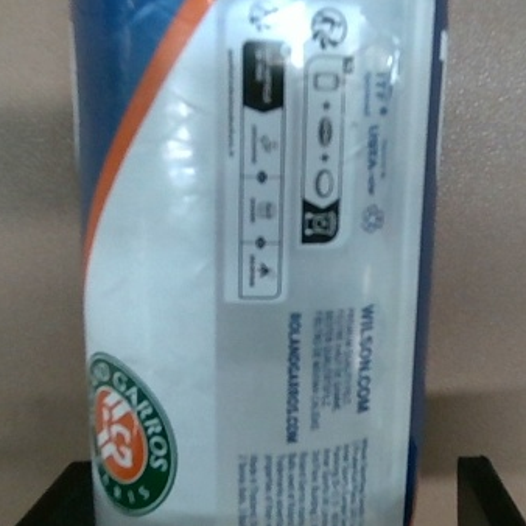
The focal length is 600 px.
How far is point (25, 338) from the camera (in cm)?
17.3
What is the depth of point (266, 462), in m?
0.10
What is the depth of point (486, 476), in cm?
13.6
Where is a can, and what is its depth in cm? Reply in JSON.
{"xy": [260, 14], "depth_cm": 8.9}
